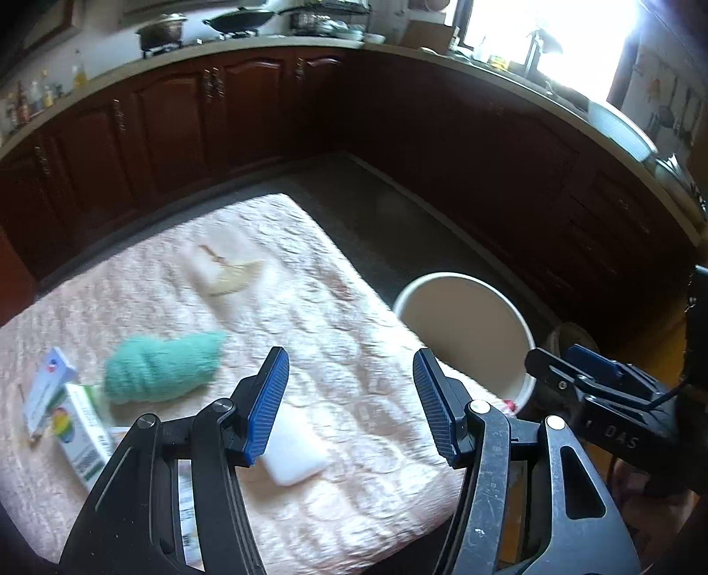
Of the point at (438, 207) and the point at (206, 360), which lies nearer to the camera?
The point at (206, 360) sits closer.
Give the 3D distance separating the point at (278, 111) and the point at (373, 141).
Roughly 56.8cm in a straight line.
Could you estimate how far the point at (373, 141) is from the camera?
The point at (373, 141) sits about 139.7cm away.
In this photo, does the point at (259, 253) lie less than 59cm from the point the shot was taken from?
yes
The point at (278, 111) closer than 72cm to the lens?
no
